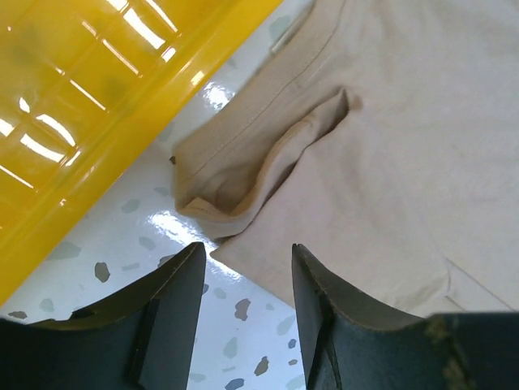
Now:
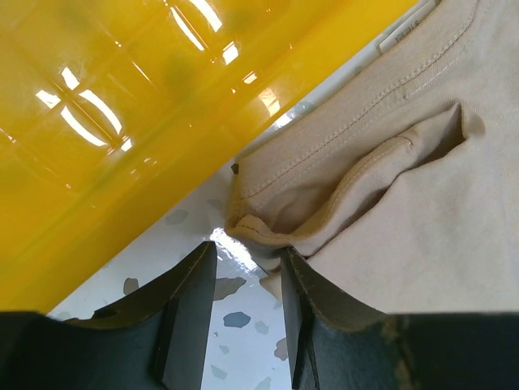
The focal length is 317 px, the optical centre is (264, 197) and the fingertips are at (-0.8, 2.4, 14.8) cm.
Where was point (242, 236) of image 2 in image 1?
[193, 215]
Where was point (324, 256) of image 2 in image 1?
[259, 223]
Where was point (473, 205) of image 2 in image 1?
[368, 166]
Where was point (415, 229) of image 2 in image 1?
[328, 191]
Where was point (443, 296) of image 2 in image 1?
[367, 246]
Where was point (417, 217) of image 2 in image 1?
[327, 181]
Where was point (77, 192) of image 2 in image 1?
[41, 196]
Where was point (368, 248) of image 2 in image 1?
[291, 211]
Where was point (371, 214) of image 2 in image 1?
[288, 183]
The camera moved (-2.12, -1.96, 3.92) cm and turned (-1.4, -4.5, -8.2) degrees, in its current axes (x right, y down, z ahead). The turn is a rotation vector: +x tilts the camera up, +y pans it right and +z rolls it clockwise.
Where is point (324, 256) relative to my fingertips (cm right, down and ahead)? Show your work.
In image 1: (259, 223)
Lens distortion: small
Corrected for the turn = (259, 223) rotated by (1.4, 4.5, 8.2) degrees = (281, 216)
Disparity in x = 281 - 324 = -43 px
Pixels from centre = 281 - 264 = 17 px
Depth = (focal length · move right - pixels from centre · move ahead) / disparity = (317 · (-2.12) - 17 · 3.92) / (-43) = (-672.04 - 66.64) / (-43) = -738.68 / (-43) = 17.2 cm
Right of the camera = (x - centre x) · depth / focal length = (324 - 264) · 17.2 / 317 = 3.3 cm
Down from the camera = (y - centre y) · depth / focal length = (256 - 197) · 17.2 / 317 = 3.2 cm
From the fingertips = (right, down, depth) - fingertips = (3.3, 3.2, 17.2) - (-0.8, 2.4, 14.8) = (4.1, 0.8, 2.4) cm
Is that point where the fingertips would close? no
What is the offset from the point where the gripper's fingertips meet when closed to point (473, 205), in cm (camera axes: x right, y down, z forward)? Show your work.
In image 1: (368, 166)
Lens distortion: small
Corrected for the turn = (368, 166) rotated by (1.4, 4.5, 8.2) degrees = (401, 175)
Disparity in x = 401 - 473 = -72 px
Pixels from centre = 401 - 264 = 137 px
Depth = (focal length · move right - pixels from centre · move ahead) / disparity = (317 · (-2.12) - 137 · 3.92) / (-72) = (-672.04 - 537.04) / (-72) = -1209.08 / (-72) = 16.8 cm
Right of the camera = (x - centre x) · depth / focal length = (473 - 264) · 16.8 / 317 = 11.1 cm
Down from the camera = (y - centre y) · depth / focal length = (205 - 197) · 16.8 / 317 = 0.4 cm
From the fingertips = (right, down, depth) - fingertips = (11.1, 0.4, 16.8) - (-0.8, 2.4, 14.8) = (11.9, -2.0, 2.0) cm
Is that point where the fingertips would close? no
